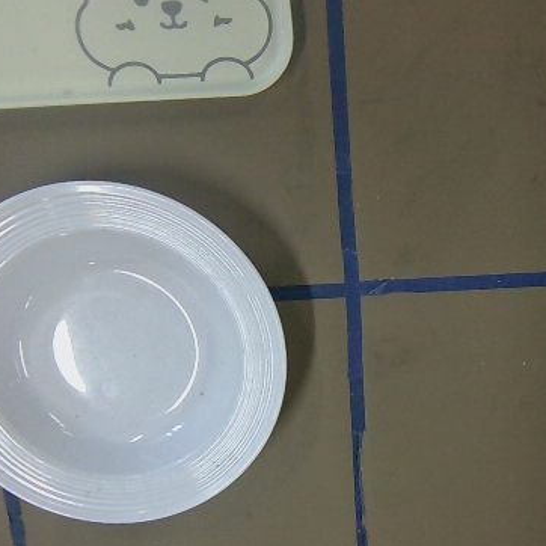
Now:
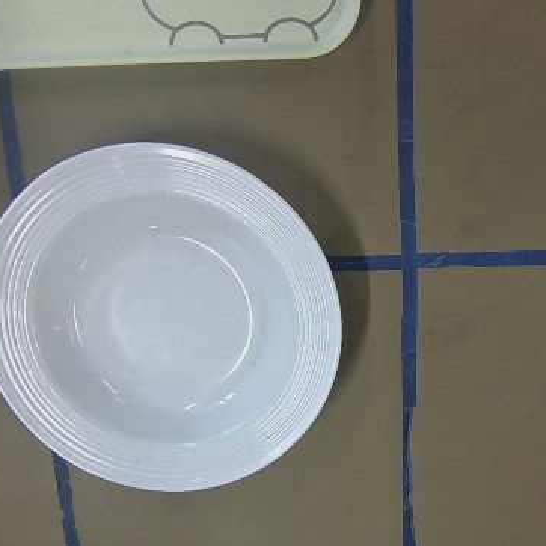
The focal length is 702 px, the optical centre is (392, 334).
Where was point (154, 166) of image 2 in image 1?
[94, 204]
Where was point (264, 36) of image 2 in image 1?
[201, 76]
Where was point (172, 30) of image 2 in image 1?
[110, 71]
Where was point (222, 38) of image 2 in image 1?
[160, 78]
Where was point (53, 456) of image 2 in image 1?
[3, 492]
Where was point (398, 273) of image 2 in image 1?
[342, 301]
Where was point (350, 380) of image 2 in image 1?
[300, 406]
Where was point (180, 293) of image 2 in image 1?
[126, 326]
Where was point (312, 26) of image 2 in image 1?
[248, 65]
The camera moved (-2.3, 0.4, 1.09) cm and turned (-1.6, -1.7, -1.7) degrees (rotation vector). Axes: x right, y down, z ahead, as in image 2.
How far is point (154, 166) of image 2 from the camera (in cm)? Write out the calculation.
In image 1: (94, 204)
Lens distortion: small
With the camera's turn undone = (94, 204) rotated by (1.6, 1.7, 1.7) degrees = (121, 177)
Disparity in x = 121 − 154 = -33 px
Pixels from centre = 121 − 392 = -271 px
Depth = (focal length × move right − pixels from centre × move ahead) / disparity = (702 × (-2.3) − (-271) × 1.09) / (-33) = (-1614.6 − (-295.39)) / (-33) = -1319.21 / (-33) = 40.0 cm
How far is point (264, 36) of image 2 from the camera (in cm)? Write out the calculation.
In image 1: (201, 76)
Lens distortion: small
With the camera's turn undone = (201, 76) rotated by (1.6, 1.7, 1.7) degrees = (229, 50)
Disparity in x = 229 − 264 = -35 px
Pixels from centre = 229 − 392 = -163 px
Depth = (focal length × move right − pixels from centre × move ahead) / disparity = (702 × (-2.3) − (-163) × 1.09) / (-35) = (-1614.6 − (-177.67)) / (-35) = -1436.93 / (-35) = 41.1 cm
